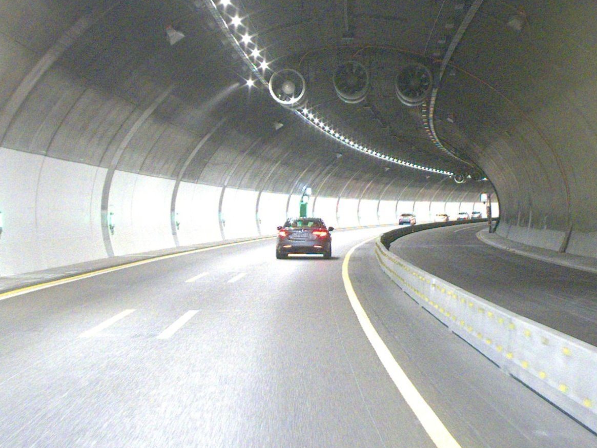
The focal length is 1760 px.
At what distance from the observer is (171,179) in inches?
2860

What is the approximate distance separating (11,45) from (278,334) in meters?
14.7

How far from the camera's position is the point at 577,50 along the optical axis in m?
50.5

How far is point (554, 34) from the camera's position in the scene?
166 feet

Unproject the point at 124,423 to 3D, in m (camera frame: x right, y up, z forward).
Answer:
(-1.25, -1.42, 12.53)

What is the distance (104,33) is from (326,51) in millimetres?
30852

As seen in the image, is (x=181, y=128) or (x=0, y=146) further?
(x=181, y=128)

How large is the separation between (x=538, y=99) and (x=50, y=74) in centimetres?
3069

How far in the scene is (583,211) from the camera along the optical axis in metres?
69.6

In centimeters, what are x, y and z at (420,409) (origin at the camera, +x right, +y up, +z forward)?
(94, -142, 1355)

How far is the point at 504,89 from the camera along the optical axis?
72.7 m

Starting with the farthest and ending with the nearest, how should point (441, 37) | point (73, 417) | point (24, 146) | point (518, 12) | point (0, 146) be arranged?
point (441, 37) > point (518, 12) > point (24, 146) > point (0, 146) > point (73, 417)

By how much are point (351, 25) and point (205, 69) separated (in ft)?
21.0

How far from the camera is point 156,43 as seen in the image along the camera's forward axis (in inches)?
1906

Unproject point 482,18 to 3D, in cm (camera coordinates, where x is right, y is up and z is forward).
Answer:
(561, 620, 5347)

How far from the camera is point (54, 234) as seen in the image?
4681cm

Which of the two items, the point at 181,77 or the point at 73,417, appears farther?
the point at 181,77

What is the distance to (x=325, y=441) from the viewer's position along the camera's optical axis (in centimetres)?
1165

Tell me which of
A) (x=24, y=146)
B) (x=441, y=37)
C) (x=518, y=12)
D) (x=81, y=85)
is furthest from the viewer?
(x=441, y=37)

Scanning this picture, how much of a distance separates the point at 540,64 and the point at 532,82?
5.90m

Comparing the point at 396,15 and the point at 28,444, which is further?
the point at 396,15

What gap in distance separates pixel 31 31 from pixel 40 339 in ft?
50.3

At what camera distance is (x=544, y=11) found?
47884 millimetres
